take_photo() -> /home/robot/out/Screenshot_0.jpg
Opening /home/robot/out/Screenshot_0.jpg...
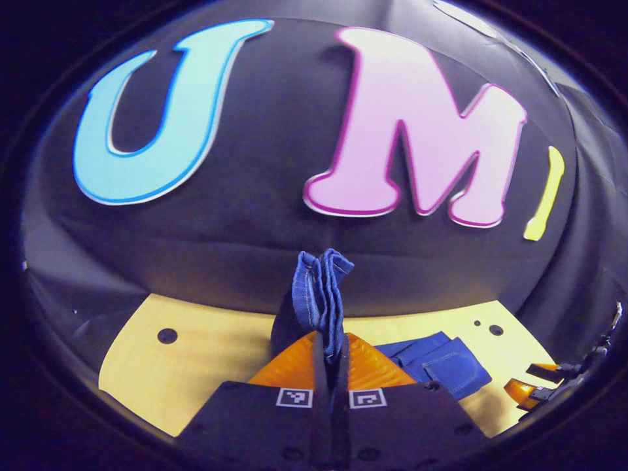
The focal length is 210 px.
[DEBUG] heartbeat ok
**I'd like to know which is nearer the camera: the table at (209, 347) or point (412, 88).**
point (412, 88)

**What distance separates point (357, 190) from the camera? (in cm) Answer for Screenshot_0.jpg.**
23.7

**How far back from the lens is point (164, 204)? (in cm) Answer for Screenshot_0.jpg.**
24.4

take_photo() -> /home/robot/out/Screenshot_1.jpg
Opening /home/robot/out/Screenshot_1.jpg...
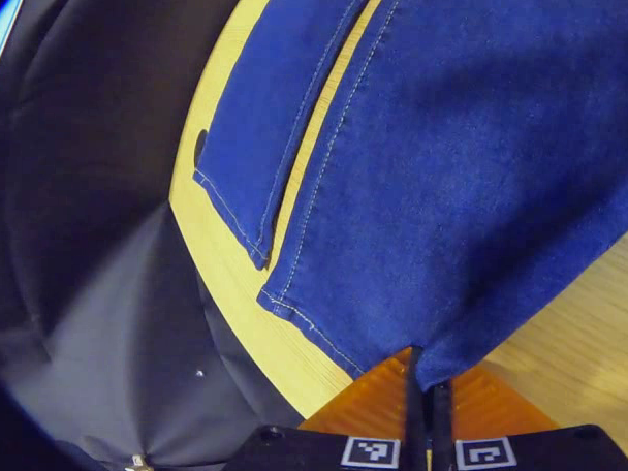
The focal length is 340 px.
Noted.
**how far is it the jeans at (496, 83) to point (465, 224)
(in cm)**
6.6

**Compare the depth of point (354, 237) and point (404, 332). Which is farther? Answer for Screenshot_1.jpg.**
point (354, 237)

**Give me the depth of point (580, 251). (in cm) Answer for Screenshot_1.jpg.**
8.2

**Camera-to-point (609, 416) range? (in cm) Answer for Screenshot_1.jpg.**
7.4

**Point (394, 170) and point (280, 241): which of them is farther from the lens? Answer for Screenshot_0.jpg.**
point (280, 241)

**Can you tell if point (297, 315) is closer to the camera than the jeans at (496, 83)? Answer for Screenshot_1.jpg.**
no

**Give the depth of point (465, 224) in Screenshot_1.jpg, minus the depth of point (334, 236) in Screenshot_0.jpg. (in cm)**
-16.6

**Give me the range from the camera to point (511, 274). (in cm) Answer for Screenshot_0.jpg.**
38.5

